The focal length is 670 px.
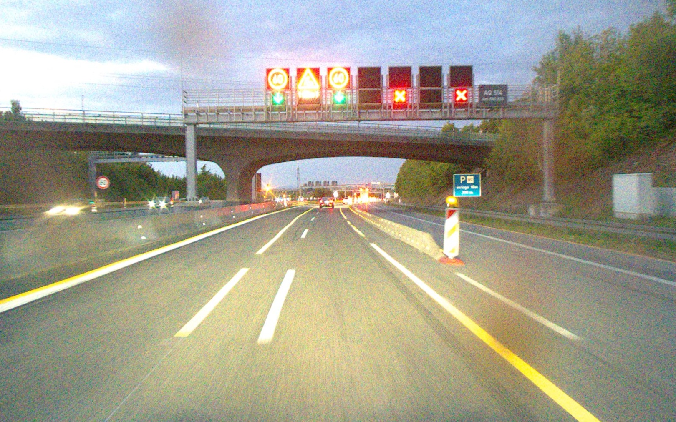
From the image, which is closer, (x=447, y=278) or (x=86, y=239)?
(x=447, y=278)

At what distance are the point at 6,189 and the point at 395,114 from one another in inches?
1979

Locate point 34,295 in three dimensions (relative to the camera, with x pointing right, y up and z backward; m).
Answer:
(-4.70, -1.24, -10.39)

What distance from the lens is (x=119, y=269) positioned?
1417cm

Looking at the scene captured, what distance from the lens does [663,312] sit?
9438 millimetres

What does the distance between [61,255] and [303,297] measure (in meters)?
6.60

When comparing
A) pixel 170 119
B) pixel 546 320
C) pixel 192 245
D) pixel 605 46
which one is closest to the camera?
pixel 546 320

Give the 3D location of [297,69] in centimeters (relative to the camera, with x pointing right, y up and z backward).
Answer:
(-252, 840, -4178)

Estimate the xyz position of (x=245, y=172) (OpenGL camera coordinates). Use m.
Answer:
(-9.58, 3.73, -69.15)

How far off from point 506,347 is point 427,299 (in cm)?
339

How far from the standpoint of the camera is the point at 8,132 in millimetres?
56015

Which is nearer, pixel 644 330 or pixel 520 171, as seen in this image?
pixel 644 330

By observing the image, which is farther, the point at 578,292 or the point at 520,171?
the point at 520,171

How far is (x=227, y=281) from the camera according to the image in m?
12.4

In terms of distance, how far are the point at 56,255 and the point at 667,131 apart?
122 ft

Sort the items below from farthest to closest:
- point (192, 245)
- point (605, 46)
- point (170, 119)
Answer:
1. point (170, 119)
2. point (605, 46)
3. point (192, 245)

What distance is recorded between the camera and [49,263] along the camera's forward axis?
540 inches

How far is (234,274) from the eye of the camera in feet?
44.1

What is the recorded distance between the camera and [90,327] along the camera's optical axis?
795 centimetres

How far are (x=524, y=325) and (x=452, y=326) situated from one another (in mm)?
882

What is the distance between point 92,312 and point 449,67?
33649mm

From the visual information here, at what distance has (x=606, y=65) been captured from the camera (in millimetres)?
51560

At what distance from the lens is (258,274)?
1360 centimetres
